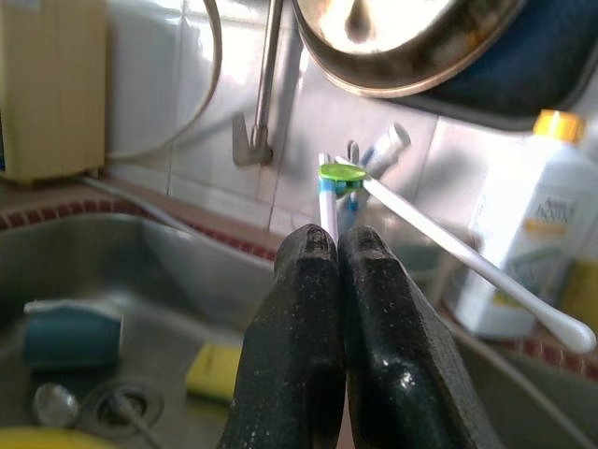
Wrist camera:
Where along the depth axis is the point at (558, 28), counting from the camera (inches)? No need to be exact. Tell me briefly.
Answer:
The point at (558, 28) appears at a camera distance of 14 inches.
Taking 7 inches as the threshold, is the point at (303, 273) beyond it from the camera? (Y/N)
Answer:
N
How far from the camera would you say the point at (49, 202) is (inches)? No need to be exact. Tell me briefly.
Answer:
The distance between the lens and the point at (49, 202) is 19 inches.
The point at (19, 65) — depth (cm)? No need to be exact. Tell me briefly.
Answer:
In camera coordinates, the point at (19, 65) has a depth of 45 centimetres.
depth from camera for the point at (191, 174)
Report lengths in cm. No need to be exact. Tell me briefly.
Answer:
The distance from the camera to the point at (191, 174) is 59 centimetres.
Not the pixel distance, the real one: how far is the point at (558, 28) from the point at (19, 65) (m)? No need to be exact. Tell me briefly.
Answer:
Straight-line distance, the point at (558, 28) to the point at (19, 65): 0.58 metres.
